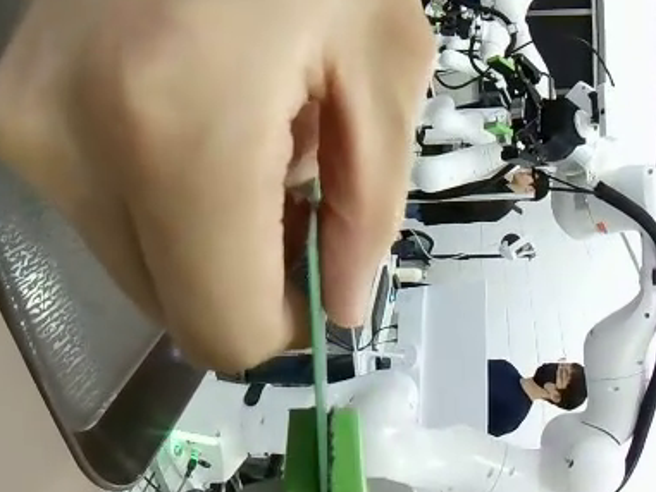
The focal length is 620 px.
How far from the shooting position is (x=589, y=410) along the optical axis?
0.889 m

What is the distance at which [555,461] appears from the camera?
865 mm

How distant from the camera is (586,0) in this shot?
4803 mm

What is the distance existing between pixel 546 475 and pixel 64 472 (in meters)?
0.686

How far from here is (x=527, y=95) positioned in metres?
0.838

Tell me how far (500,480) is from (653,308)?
0.346 m

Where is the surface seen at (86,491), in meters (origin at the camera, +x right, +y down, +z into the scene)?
(-0.237, 0.240, 0.546)

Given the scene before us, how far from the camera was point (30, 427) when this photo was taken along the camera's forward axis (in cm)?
47.7

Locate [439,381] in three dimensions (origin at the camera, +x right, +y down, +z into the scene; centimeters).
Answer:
(40.5, 48.8, 218.5)

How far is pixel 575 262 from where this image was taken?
4.135 metres

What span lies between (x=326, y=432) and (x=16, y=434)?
0.434 m

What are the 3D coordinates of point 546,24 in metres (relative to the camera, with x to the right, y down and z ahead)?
(1.922, -1.949, 5.008)

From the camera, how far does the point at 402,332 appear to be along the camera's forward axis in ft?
7.772

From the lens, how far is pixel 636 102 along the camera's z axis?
16.487 feet

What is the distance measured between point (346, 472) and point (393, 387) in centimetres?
85.4

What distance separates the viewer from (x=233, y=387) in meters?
0.981

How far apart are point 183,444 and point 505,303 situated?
3.276 metres
